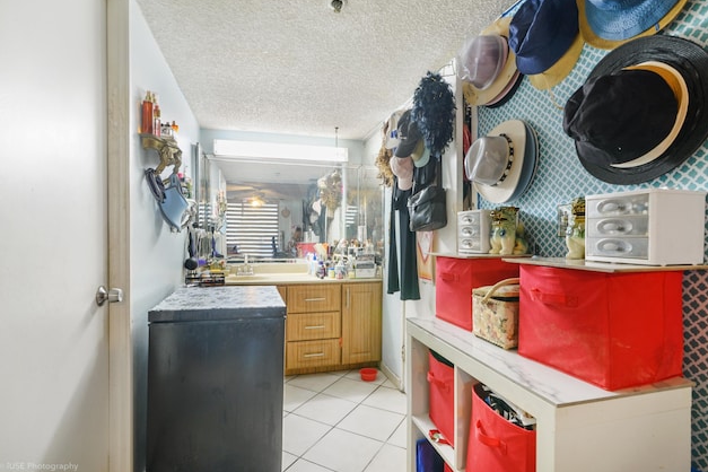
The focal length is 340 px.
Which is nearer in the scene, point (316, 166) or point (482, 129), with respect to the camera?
point (482, 129)

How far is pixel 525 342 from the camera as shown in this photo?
1.13 metres

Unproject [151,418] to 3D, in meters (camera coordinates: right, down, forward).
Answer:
(-0.91, 0.82, 1.54)

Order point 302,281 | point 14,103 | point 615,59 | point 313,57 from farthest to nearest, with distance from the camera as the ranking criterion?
point 302,281, point 313,57, point 615,59, point 14,103

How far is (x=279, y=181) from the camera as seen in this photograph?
3708 mm

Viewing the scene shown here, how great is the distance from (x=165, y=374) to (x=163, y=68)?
172cm

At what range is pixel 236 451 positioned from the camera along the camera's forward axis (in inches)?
63.9

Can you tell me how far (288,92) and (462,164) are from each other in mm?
1456

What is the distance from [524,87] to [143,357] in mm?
2252

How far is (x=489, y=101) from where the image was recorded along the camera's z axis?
5.71 feet

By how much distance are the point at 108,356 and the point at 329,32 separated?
6.16 ft

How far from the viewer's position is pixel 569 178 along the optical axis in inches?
52.3

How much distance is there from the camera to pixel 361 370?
3169 millimetres

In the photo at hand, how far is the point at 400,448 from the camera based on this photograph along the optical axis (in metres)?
2.12

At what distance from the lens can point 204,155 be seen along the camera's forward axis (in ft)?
11.2

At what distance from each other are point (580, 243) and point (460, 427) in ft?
2.53

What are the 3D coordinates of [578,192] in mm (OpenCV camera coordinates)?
(845, -164, 1294)

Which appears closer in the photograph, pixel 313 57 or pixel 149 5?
pixel 149 5

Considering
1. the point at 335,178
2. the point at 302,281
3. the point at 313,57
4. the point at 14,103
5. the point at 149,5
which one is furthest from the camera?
the point at 335,178

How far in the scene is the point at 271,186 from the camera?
3.68 m

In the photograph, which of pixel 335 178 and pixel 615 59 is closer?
pixel 615 59

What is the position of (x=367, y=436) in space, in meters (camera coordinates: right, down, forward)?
(0.09, 1.31, 2.25)

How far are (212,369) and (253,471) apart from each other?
0.53 metres
